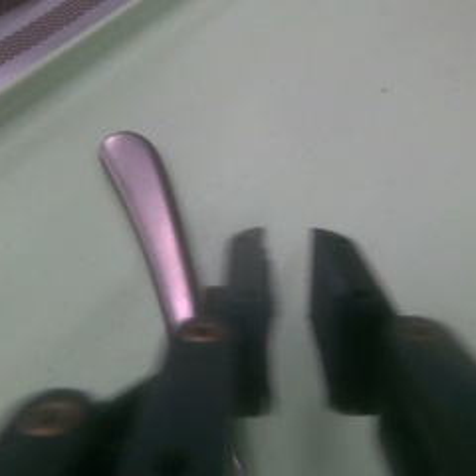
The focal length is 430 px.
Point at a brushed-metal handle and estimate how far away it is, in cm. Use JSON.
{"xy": [129, 159], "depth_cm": 14.7}
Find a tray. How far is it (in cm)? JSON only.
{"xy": [439, 129], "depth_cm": 16.7}
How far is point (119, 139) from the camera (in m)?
0.150
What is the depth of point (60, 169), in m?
0.144
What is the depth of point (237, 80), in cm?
16.6
